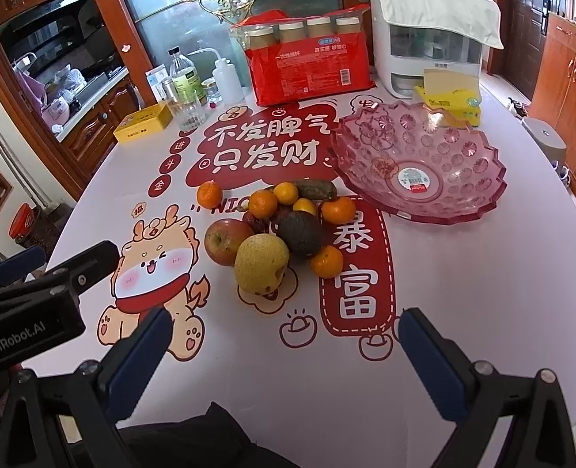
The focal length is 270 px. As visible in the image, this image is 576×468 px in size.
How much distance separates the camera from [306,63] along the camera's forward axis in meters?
0.52

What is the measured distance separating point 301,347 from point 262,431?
4.36 inches

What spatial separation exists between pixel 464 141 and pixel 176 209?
1.721 feet

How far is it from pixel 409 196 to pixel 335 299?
0.20m

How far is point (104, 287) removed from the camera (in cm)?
39.0

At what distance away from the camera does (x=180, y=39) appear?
60.3 cm

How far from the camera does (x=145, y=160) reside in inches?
23.15

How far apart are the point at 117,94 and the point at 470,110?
197.9cm

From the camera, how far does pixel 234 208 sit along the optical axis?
432 mm

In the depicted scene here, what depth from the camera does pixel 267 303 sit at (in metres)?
0.33

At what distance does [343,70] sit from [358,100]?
8.1 cm

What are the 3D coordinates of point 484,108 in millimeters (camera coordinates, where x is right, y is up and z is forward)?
(491, 311, 487)

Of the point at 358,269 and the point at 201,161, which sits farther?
the point at 201,161

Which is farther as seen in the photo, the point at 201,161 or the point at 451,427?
the point at 201,161

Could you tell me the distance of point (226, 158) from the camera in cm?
51.6

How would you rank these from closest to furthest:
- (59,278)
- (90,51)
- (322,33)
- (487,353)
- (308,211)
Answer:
(59,278)
(487,353)
(308,211)
(322,33)
(90,51)

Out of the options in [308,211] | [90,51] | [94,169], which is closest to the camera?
[308,211]

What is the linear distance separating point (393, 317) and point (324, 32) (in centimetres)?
58.1

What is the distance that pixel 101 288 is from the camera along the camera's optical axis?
39.0 cm

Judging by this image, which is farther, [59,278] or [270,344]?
[270,344]

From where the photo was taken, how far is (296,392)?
263 mm

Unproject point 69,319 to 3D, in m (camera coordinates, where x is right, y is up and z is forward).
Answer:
(-0.085, -0.034, 0.075)

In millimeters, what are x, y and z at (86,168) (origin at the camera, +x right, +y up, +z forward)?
(-1180, 383, 1229)
